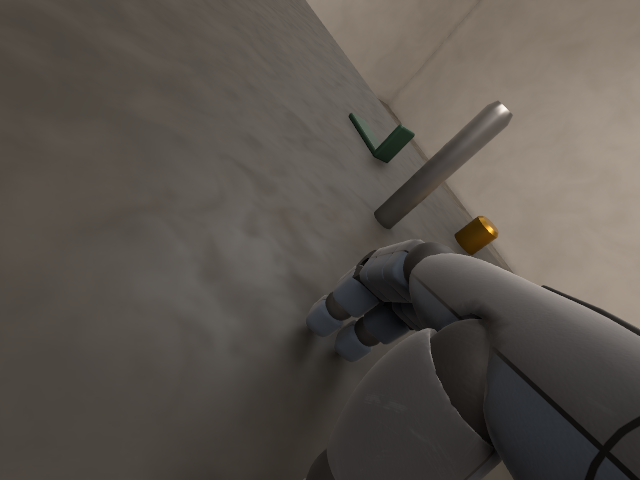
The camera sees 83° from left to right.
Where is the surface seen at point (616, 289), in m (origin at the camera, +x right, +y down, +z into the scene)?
(2.609, 0.436, 3.161)

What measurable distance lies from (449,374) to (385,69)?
5.386 metres

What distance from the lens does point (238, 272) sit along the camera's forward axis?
179 millimetres

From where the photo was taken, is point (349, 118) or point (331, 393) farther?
point (349, 118)

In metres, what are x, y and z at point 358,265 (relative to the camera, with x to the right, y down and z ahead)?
(0.017, 0.012, 0.163)

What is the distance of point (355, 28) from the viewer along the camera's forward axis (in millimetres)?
4246

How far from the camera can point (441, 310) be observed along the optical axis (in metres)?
0.083

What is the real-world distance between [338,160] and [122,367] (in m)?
0.284

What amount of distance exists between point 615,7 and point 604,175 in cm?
165.9

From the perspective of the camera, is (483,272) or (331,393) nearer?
(483,272)

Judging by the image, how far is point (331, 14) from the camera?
402.1 cm

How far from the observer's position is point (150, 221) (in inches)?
6.47

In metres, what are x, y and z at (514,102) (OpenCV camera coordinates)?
(2.180, -1.541, 4.026)

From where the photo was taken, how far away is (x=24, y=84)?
168mm

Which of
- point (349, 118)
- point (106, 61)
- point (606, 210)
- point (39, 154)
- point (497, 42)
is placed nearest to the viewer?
point (39, 154)

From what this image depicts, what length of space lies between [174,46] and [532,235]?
412.2 cm

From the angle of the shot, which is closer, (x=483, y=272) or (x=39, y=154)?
(x=483, y=272)

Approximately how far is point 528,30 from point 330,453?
16.981ft

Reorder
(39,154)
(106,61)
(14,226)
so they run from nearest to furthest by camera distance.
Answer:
(14,226)
(39,154)
(106,61)

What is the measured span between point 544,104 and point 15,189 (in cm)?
464.9

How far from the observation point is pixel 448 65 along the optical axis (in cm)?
470.6

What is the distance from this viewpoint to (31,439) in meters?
0.094

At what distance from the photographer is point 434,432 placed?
0.063m
